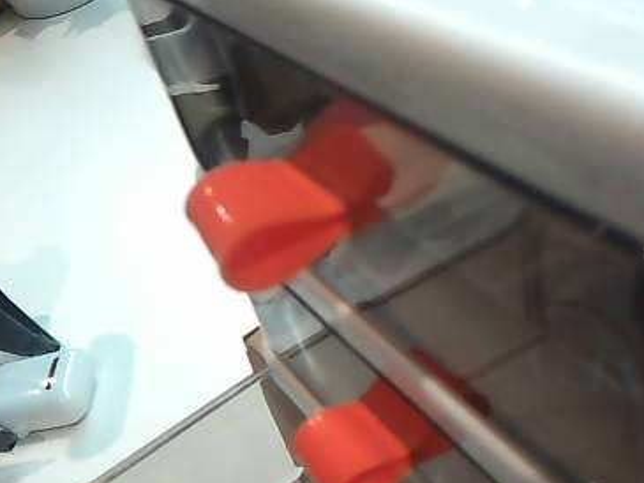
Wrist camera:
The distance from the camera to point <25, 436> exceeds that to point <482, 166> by 0.323 m.
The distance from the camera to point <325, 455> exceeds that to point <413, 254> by 0.035 m.
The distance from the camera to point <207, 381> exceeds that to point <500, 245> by 0.318 m.
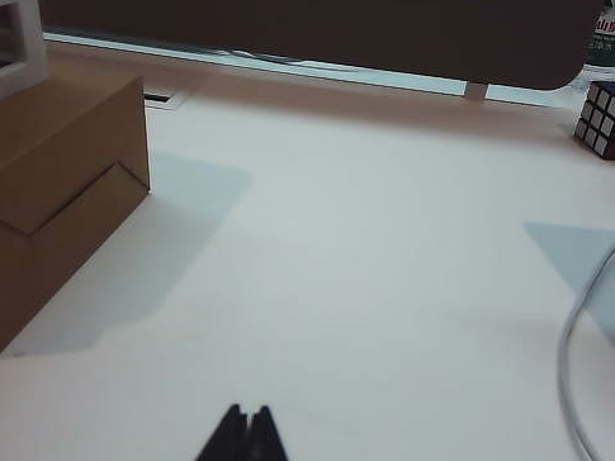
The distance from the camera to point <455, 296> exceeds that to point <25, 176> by 0.078 m.
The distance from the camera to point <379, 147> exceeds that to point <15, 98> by 0.199 m.
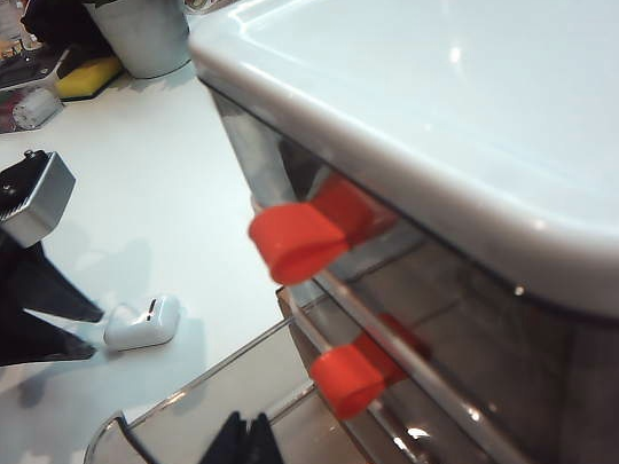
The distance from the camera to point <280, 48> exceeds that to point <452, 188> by 0.047 m.
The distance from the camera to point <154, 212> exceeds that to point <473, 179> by 0.491 m.
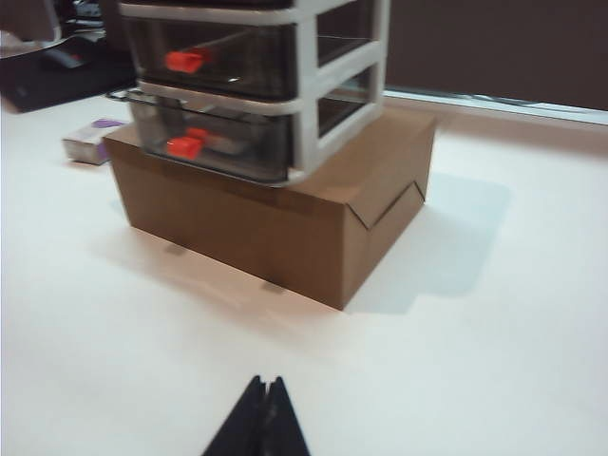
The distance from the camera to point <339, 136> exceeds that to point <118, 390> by 0.056 m.
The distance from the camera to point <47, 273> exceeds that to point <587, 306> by 0.054 m.
